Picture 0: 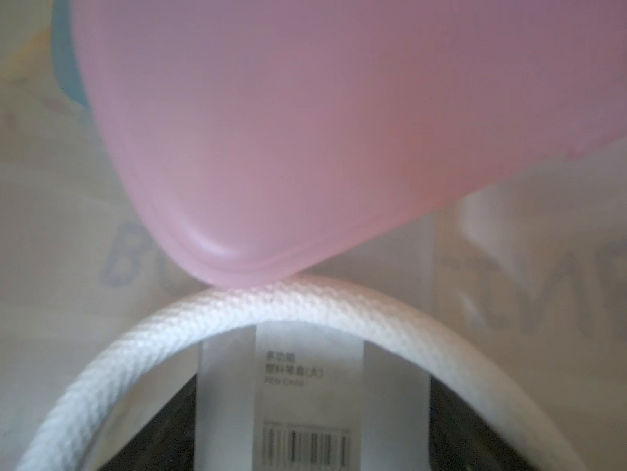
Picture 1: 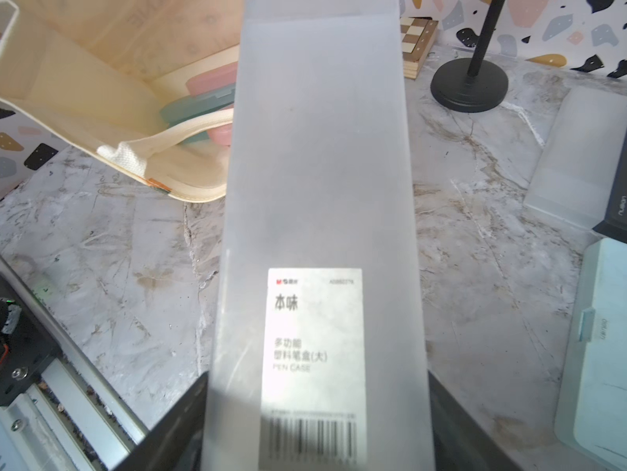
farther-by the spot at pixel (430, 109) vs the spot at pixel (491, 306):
14.4 centimetres
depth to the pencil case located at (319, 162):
9.9 centimetres
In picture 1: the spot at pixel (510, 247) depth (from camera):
30.8 centimetres
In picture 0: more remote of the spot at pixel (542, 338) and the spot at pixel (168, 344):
The spot at pixel (542, 338)
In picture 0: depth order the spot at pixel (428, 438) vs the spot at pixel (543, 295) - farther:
The spot at pixel (543, 295)
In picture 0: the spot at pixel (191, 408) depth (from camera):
7.9 centimetres
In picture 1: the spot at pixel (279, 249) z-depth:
8.9 centimetres
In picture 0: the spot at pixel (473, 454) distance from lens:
6.4 centimetres
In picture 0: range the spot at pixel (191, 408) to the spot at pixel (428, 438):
6.8 centimetres
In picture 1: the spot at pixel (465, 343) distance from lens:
27.0 centimetres
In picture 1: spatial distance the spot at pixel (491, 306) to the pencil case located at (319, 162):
28.2 centimetres
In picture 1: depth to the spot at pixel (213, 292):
33.4 centimetres
